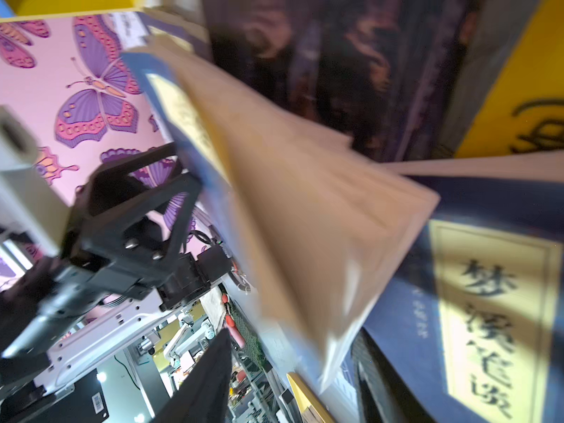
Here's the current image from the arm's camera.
Operator: How far away does the point at 104,399 sit from the point where this was shot?
(a) 15 inches
(b) 31 inches
(c) 65 inches
(d) 7 inches
Robot: b
Operator: is the point at 110,64 further away than 11 inches from cam
(a) Yes
(b) No
Robot: a
Operator: Which is nearer in depth, the point at 373,380 or the point at 46,36?
(a) the point at 46,36
(b) the point at 373,380
Robot: b
